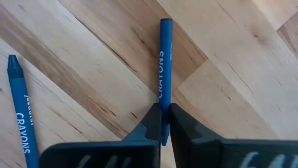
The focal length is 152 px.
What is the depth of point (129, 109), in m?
0.107
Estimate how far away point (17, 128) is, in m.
0.109
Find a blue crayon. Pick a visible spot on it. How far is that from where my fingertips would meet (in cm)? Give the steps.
Where the fingertips would meet: at (166, 109), depth: about 10.9 cm
Blue crayon: at (164, 61), depth: about 9.1 cm
Forward = object depth - fingertip depth = 9.1 - 10.9 = -1.8 cm
Right of the fingertips: about -0.3 cm
Down from the fingertips: about -3.3 cm
Straight-line distance = sqrt(forward^2 + right^2 + down^2) = sqrt((-1.8)^2 + (-0.3)^2 + (-3.3)^2) = 3.8 cm
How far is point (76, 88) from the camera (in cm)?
10.3
